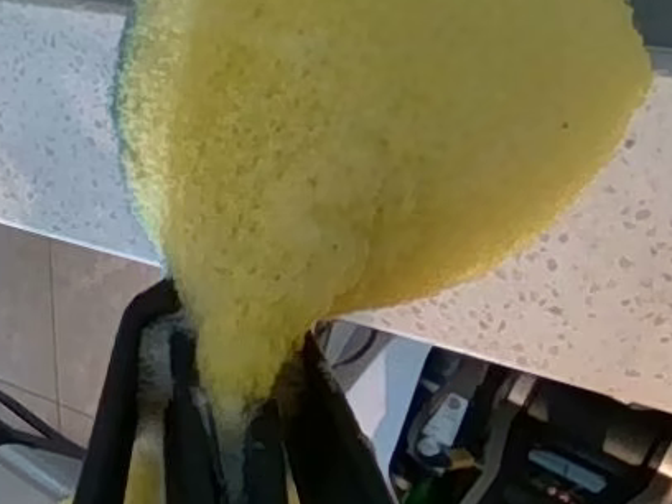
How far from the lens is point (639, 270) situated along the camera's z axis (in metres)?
0.337

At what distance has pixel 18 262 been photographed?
5.685ft

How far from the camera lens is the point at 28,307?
1.738 meters

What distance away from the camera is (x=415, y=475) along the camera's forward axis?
1171 millimetres

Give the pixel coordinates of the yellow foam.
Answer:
[354,65]

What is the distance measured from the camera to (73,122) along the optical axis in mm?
427
